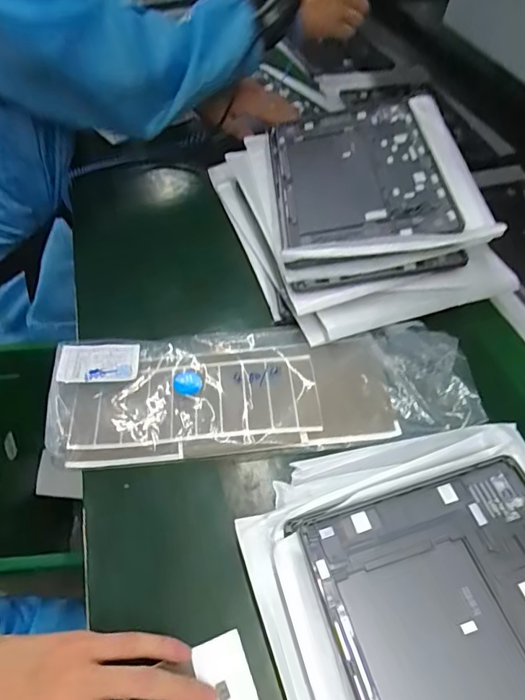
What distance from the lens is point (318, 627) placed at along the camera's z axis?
0.29 m

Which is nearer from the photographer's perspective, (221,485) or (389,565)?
(389,565)

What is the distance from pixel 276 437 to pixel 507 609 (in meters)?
0.20

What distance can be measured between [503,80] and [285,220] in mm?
866

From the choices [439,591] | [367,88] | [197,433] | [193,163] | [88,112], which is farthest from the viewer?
[367,88]

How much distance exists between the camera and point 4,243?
26.46 inches

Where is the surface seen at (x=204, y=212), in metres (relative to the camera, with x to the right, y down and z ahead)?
(-0.077, -0.181, 0.624)

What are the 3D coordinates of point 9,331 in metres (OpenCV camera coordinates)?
(-0.435, -0.032, 0.806)

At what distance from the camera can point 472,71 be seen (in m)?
1.05

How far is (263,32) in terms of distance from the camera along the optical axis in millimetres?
573

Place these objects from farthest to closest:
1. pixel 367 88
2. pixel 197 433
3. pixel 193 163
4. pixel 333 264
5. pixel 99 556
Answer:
pixel 367 88 > pixel 193 163 > pixel 333 264 > pixel 197 433 > pixel 99 556

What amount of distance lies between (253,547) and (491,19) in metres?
0.90

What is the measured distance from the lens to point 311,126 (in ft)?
1.97

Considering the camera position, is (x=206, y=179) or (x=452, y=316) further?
(x=206, y=179)

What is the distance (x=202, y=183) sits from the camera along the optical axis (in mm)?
669

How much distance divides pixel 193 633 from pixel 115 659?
0.178 feet

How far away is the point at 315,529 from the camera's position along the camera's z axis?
0.33 meters

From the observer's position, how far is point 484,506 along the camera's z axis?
33.5cm

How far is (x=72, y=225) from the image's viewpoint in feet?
2.26

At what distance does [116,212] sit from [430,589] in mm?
604

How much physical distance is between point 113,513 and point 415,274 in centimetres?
34.1

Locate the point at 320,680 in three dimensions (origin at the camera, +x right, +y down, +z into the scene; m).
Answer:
(0.034, 0.194, 0.277)
